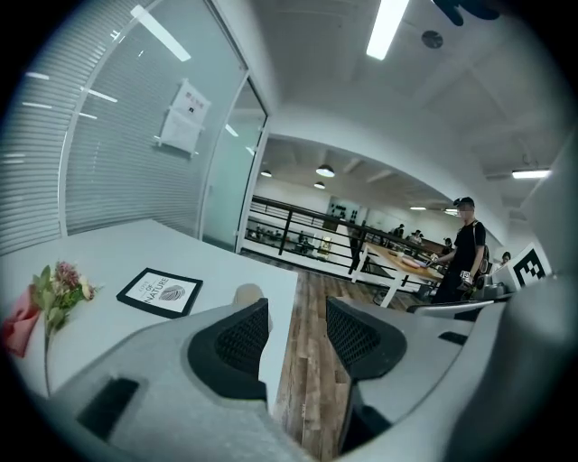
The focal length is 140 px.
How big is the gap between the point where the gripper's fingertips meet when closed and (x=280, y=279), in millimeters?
443

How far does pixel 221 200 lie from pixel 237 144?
2.337 feet

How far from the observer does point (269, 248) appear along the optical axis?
103.16 inches

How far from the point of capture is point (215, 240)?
1.64 metres

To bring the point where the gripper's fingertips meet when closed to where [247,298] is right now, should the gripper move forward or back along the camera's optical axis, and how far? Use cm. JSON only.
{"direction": "forward", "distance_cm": 20.8}

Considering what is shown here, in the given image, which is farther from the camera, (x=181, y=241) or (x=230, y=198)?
(x=230, y=198)

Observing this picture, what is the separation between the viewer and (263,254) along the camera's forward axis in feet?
7.84

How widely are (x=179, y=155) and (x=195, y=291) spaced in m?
1.01

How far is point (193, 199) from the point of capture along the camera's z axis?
41.75 inches

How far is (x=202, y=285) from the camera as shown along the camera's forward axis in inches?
14.19

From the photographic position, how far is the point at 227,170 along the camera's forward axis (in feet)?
4.71

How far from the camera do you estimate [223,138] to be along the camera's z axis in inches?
45.40

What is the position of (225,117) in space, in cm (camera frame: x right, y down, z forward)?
(-64.0, -110.0, 100.7)

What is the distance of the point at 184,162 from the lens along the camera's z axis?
0.82 metres

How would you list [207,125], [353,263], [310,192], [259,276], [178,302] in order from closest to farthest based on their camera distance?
[178,302], [259,276], [207,125], [353,263], [310,192]

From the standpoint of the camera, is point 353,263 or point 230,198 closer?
point 230,198

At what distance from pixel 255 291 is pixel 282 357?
0.18 m

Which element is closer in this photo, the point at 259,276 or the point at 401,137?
the point at 259,276

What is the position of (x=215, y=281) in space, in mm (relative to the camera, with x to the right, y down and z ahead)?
(-249, 162, 396)

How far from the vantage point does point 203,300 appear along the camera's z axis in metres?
0.31

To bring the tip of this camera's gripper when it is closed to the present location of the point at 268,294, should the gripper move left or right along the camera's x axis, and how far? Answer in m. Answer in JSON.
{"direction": "left", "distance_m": 0.084}

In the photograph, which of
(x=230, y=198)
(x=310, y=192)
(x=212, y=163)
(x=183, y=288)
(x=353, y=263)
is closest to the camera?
(x=183, y=288)

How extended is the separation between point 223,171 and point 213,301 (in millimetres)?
1483

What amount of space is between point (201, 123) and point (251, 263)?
1161mm

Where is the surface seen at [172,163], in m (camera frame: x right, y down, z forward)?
(-0.843, -0.482, 0.718)

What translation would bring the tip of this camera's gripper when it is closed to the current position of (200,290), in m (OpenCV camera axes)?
(-0.276, 0.118, 0.232)

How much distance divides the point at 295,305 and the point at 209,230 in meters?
1.30
